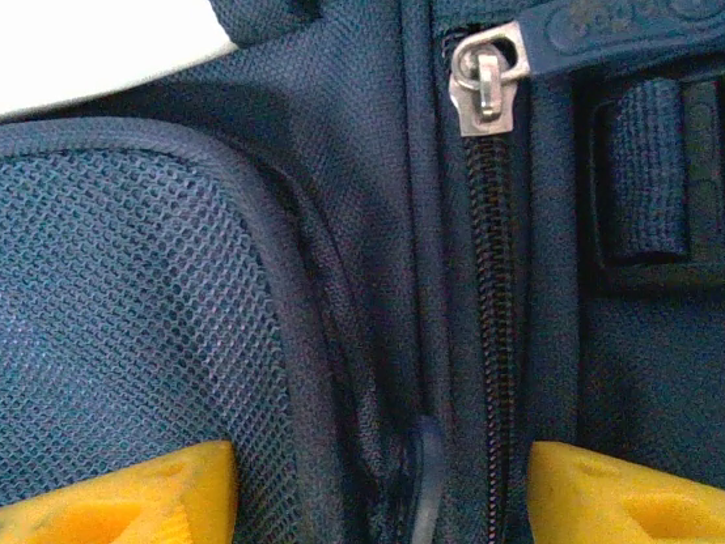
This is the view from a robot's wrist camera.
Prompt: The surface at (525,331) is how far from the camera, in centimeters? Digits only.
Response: 9.8

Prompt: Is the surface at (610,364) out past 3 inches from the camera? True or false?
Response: true

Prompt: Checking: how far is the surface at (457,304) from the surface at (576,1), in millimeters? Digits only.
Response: 54

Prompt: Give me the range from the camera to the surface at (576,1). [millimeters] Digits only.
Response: 80

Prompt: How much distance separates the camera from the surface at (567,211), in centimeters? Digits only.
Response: 9.3

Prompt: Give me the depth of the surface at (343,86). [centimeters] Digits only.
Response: 9.2

